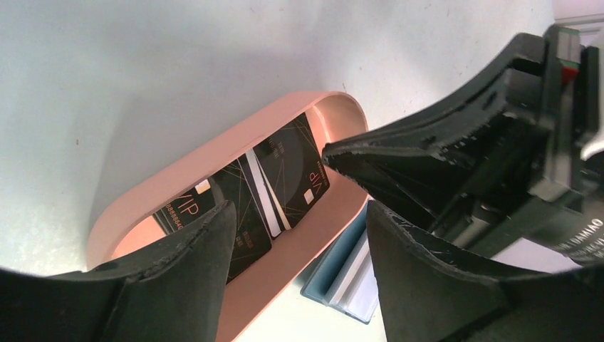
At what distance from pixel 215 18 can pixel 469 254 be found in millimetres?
174

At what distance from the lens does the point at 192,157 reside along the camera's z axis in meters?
0.17

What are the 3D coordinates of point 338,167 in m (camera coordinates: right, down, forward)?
(0.023, -0.003, 0.197)

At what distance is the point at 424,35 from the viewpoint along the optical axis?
32.9cm

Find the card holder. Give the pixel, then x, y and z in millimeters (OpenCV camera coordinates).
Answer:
(349,278), at (44, 102, 294)

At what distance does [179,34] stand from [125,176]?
82 millimetres

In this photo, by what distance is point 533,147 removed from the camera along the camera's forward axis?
10.5 cm

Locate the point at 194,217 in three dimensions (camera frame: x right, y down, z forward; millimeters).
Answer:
(-65, 27, 182)

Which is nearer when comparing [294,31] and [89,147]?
[89,147]

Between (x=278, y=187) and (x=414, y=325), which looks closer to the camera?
(x=414, y=325)

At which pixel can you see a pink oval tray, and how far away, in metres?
(214, 149), 0.166 metres

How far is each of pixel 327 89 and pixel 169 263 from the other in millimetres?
200

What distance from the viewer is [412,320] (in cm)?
8.7

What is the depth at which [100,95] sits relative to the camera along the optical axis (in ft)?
0.48

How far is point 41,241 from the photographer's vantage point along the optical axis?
0.471ft

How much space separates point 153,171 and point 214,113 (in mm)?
49

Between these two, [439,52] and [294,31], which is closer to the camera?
[294,31]

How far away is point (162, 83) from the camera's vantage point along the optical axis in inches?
6.49

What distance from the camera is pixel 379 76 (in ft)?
0.95
